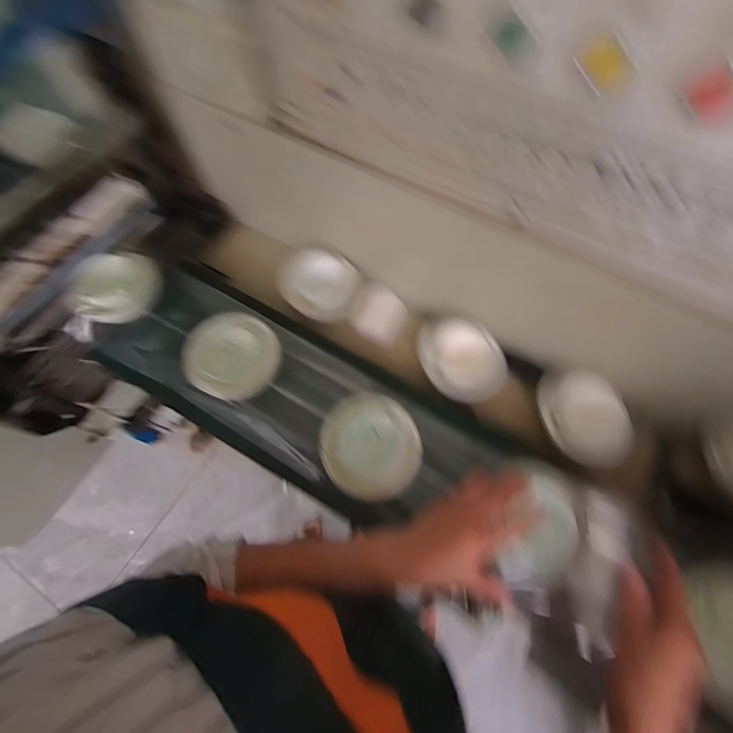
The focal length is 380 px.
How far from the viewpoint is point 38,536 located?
123.2 centimetres

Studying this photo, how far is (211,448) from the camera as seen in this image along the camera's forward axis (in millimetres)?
1315

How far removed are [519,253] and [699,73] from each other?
0.298 m

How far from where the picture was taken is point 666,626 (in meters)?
0.320

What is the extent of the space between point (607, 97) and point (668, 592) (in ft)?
1.373

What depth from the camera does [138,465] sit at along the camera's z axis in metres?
1.292

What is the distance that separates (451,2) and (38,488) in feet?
2.842

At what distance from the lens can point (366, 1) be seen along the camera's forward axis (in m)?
0.334

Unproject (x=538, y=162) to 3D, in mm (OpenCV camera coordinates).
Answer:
(161, -192, 360)

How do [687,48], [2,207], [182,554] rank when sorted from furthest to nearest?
1. [2,207]
2. [182,554]
3. [687,48]

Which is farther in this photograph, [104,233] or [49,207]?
[104,233]

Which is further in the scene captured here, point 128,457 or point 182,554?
point 128,457

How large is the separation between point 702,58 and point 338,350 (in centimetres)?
47.6

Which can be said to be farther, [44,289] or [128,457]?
[128,457]

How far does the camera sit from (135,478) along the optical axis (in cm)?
128.6

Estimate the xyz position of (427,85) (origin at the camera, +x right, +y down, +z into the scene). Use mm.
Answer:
(57, -265, 361)

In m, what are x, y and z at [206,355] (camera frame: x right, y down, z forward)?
(-0.197, -0.014, 0.472)

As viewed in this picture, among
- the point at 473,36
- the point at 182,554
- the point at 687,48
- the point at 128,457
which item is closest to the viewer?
the point at 687,48

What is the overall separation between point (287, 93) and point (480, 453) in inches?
21.85

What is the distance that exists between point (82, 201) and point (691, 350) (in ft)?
2.764

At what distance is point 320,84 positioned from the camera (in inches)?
16.84

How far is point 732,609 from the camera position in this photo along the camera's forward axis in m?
0.373

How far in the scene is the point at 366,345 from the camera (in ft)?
1.989
